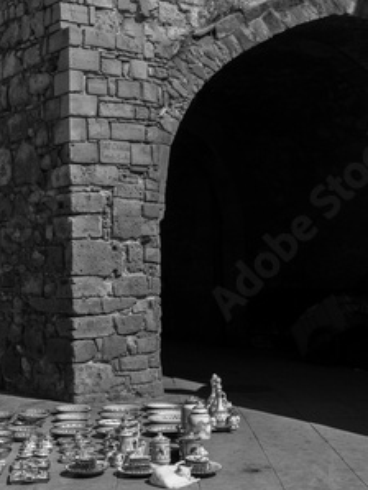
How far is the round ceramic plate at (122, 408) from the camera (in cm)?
567.4
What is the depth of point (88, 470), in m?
4.363
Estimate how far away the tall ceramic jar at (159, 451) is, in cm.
454.3
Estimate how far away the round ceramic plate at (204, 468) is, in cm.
433.2
